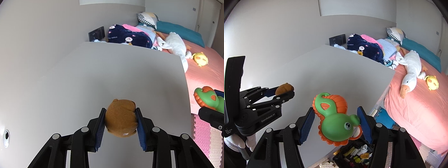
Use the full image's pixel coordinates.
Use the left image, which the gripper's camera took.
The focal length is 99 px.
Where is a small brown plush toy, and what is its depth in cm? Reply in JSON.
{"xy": [120, 121], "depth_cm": 9.1}
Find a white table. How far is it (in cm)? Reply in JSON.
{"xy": [104, 76], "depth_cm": 27.0}
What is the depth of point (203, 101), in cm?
8.9
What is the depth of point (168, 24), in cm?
142.5
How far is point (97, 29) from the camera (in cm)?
53.2
